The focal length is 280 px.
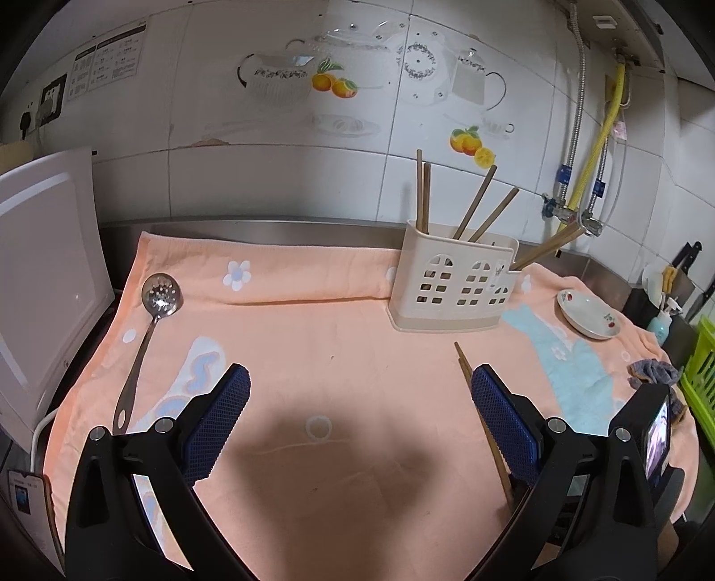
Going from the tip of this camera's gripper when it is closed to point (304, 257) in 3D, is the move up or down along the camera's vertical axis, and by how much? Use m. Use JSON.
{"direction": "up", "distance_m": 0.081}

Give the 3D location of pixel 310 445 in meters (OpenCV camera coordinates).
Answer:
(-0.044, 0.139, 0.214)

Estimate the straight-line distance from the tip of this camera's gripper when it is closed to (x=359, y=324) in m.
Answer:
0.25

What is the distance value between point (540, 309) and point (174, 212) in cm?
70.6

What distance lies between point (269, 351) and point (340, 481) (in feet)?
0.57

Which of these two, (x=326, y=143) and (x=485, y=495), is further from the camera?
(x=326, y=143)

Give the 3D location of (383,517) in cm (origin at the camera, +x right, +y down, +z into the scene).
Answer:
(1.8, 17.9, 16.1)

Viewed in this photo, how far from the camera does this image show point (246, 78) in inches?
10.59

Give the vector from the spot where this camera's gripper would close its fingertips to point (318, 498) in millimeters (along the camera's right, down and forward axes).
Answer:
(-32, 130, 40)

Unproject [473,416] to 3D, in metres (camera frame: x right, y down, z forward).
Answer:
(0.124, 0.139, 0.261)

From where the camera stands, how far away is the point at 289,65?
274mm

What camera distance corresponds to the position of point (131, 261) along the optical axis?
322mm

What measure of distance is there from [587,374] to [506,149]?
41.8cm

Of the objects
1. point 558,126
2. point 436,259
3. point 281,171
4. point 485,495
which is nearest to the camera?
point 485,495

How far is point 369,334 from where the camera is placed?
365mm

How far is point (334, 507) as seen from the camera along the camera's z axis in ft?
0.54

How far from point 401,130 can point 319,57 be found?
166 mm

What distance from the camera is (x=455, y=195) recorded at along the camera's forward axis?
43.3 cm

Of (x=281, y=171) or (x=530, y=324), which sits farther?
(x=530, y=324)

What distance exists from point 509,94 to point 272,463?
617mm

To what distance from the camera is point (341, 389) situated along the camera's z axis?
10.96 inches

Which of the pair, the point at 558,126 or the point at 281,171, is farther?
the point at 558,126

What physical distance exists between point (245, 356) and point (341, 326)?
135mm

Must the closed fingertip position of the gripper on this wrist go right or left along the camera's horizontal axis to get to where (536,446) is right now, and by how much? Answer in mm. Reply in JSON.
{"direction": "right", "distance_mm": 50}

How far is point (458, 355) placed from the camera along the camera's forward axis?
0.35 metres

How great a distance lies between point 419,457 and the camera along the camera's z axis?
215 mm

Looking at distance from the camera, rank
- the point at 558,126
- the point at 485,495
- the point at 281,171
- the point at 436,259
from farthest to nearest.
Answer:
the point at 558,126 → the point at 281,171 → the point at 436,259 → the point at 485,495
